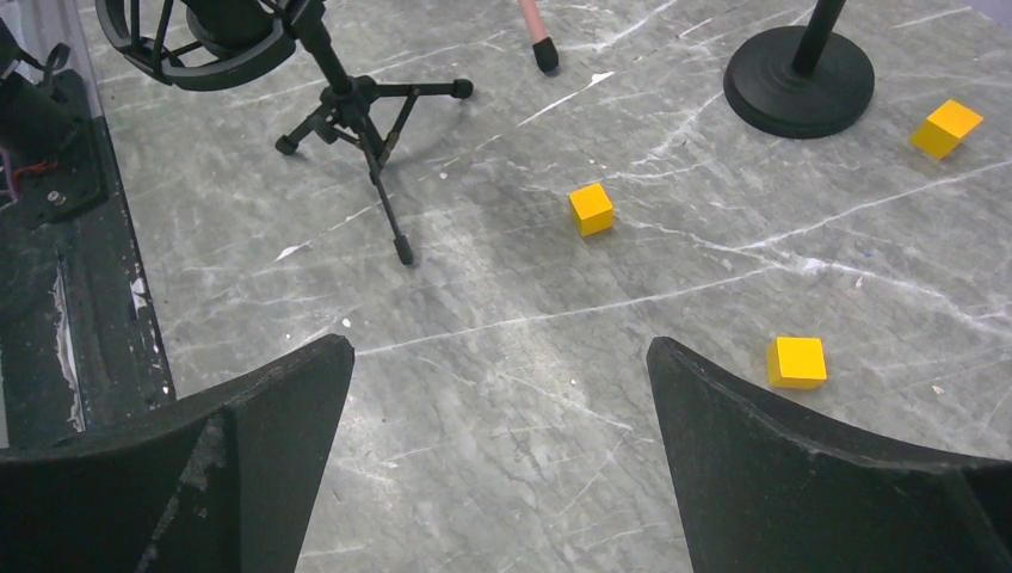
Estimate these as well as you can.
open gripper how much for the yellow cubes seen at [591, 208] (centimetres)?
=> 2.9 centimetres
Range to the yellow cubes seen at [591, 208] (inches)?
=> 14.4 inches
